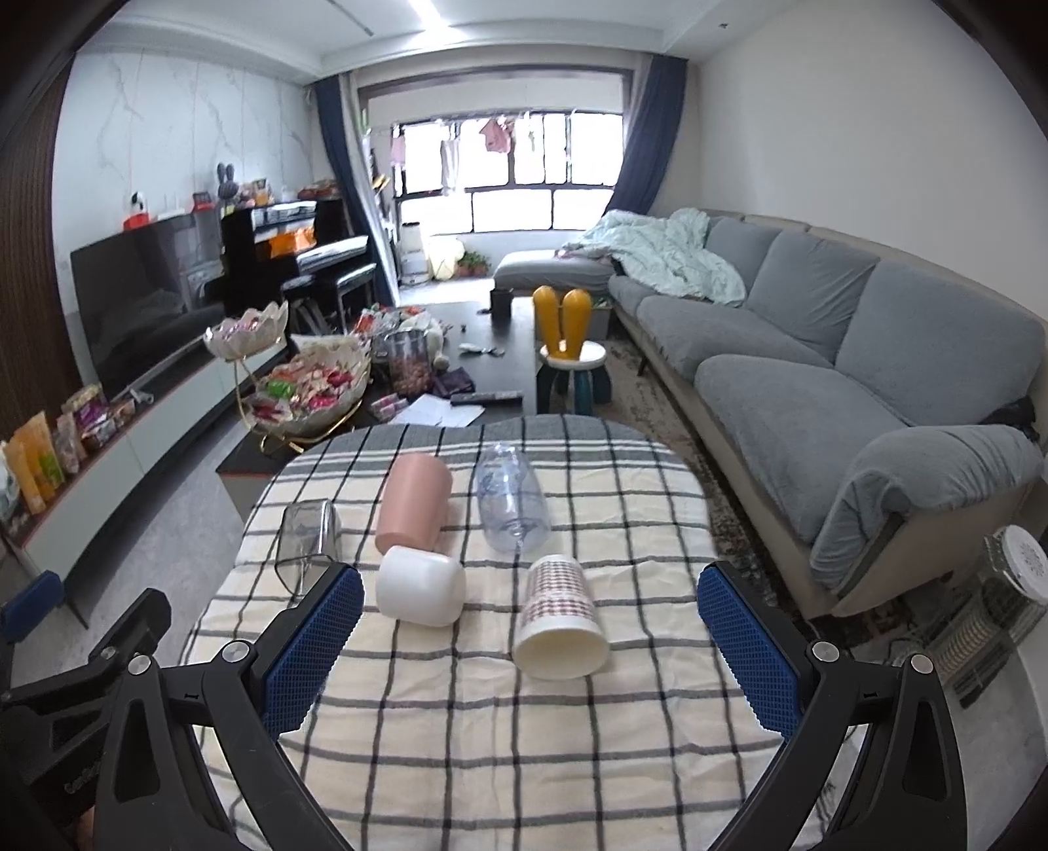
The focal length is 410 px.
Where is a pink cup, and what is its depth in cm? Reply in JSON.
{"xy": [412, 512], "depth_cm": 38.3}
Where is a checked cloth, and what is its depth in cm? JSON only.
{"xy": [427, 743], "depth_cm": 24.2}
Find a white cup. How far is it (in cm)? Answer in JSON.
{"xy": [420, 586], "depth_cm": 31.0}
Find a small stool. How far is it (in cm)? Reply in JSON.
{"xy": [595, 391], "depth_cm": 165.6}
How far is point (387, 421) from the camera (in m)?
0.811
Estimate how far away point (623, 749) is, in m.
0.236
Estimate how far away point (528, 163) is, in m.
3.663
